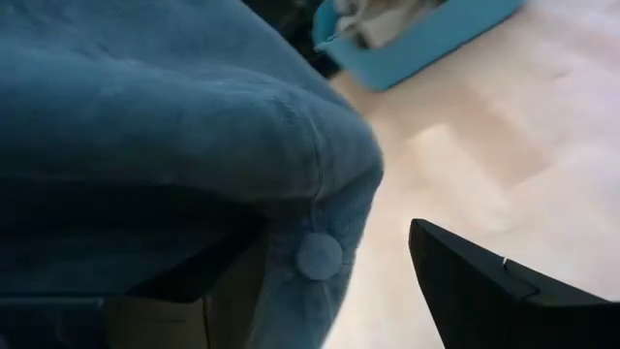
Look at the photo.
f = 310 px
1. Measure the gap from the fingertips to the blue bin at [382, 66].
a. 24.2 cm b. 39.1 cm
b.
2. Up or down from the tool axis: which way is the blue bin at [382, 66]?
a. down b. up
b.
